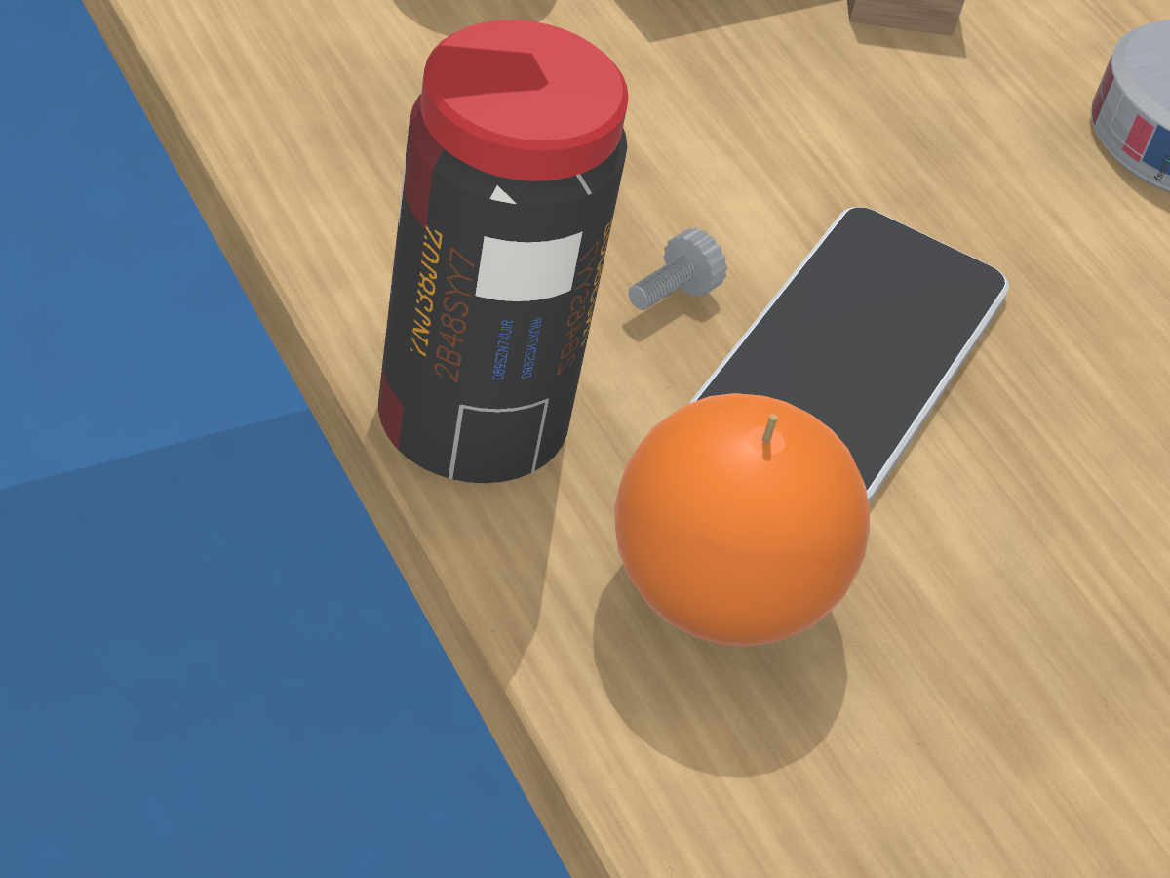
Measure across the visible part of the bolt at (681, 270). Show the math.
Actual size ≈ 3.9 cm
Opposite edges: (632, 302), (720, 246)
Size in the image = √((720 - 632)² + (302 - 246)²) = 104 px
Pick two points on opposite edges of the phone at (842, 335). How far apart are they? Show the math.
Actual size ≈ 7.2 cm
Opposite edges: (778, 292), (938, 399)
Size in the image = √((938 - 778)² + (399 - 292)²) = 192 px
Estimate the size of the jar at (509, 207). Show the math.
Actual size ≈ 15.2 cm
Opposite edges: (479, 482), (530, 21)
Size in the image = √((530 - 479)² + (482 - 21)²) = 464 px
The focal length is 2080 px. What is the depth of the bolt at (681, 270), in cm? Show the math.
Depth = focal length · actual size / size in the image = 2080 · 3.9 / 104 = 78.0 cm
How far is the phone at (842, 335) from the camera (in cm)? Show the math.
Depth = focal length · actual size / size in the image = 2080 · 7.2 / 192 = 78.0 cm
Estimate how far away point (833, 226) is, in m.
0.795
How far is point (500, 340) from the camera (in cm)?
63.4
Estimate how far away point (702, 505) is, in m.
0.612
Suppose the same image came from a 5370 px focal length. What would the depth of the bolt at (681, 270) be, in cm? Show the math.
Depth = focal length · actual size / size in the image = 5370 · 3.9 / 104 = 201.4 cm
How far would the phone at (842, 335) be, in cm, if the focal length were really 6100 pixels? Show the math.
Depth = focal length · actual size / size in the image = 6100 · 7.2 / 192 = 228.8 cm
